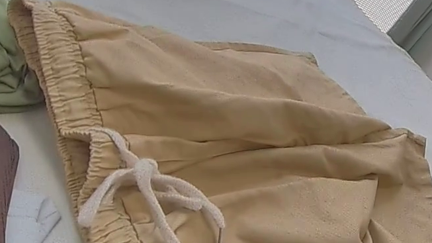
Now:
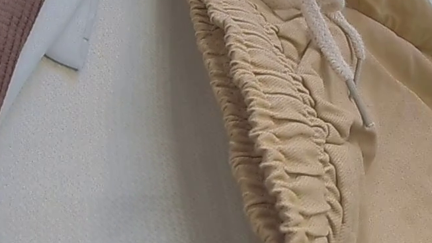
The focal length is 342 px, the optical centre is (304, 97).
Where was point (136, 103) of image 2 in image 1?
out of view
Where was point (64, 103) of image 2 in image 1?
out of view
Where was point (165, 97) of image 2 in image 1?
out of view
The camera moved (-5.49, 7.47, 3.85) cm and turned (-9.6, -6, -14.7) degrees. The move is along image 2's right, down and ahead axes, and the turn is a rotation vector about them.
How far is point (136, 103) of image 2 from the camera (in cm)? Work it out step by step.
Match in image 1: out of view, so can't triangulate
Depth by eye: about 12.9 cm
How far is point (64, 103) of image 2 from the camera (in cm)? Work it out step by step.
Match in image 1: out of view, so can't triangulate
Depth by eye: about 10.7 cm
